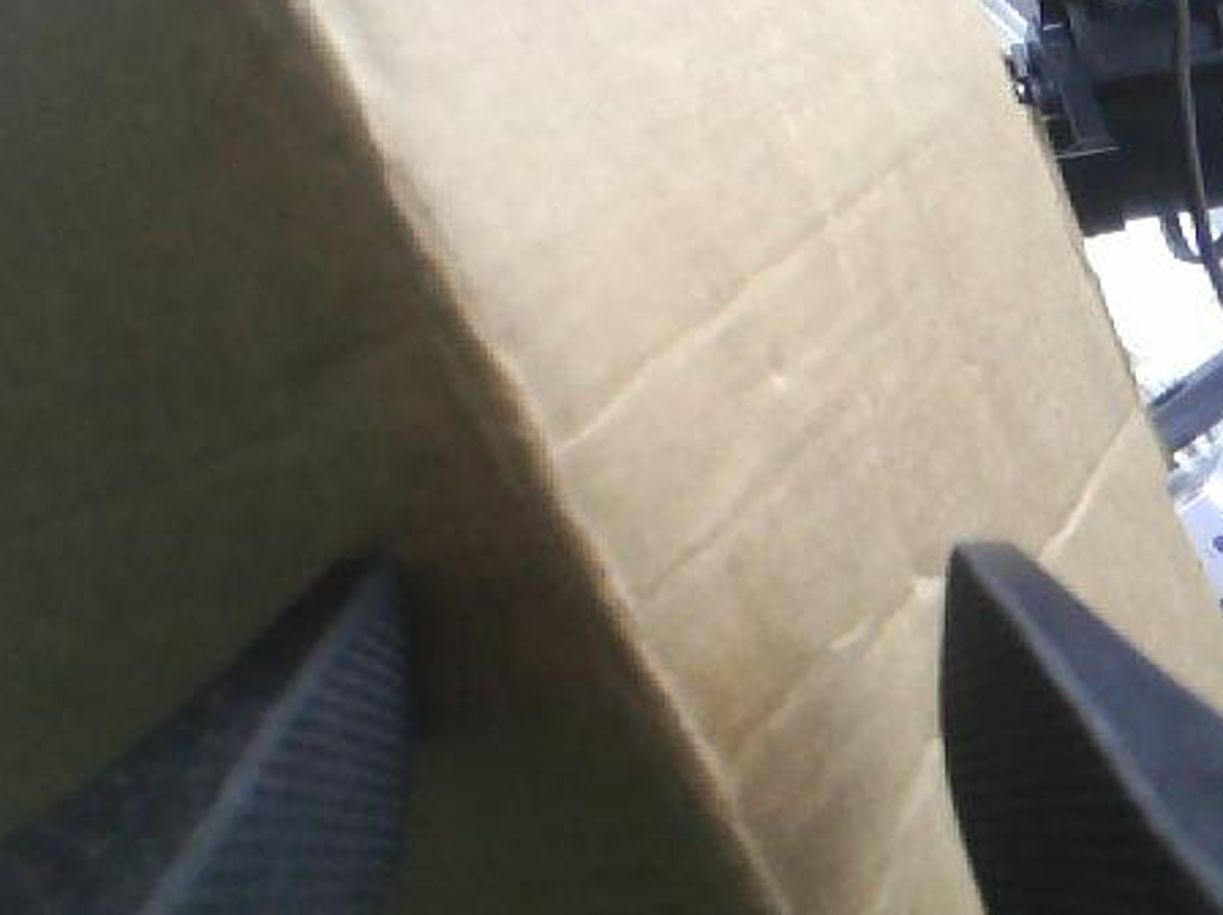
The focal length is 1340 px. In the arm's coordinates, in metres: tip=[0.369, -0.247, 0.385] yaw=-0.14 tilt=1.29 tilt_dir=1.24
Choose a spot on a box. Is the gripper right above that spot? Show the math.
Box: pixel (505, 175)
Going straight down, the gripper lands at: (678, 646)
Error right in the picture ≈ -0.031 m
Error up in the picture ≈ 0.023 m
Picture right, in the arm's axes = (cos(yaw), sin(yaw)) = (cos(-0.14), sin(-0.14)) = (0.990, -0.140)
Picture up, in the arm's axes = (-sin(yaw), cos(yaw)) = (0.140, 0.990)
Move = error right · picture right + error up · picture up = -0.031 · (0.990, -0.140) + 0.023 · (0.140, 0.990) = (-0.027, 0.027) m
Target = tip + move = (0.369, -0.247) + (-0.027, 0.027) = (0.342, -0.220) m
Length of the move = √((-0.027)² + 0.027²) = 0.038 m
Lined up (within 0.02 m)? 0.038 ≥ 0.02, so no
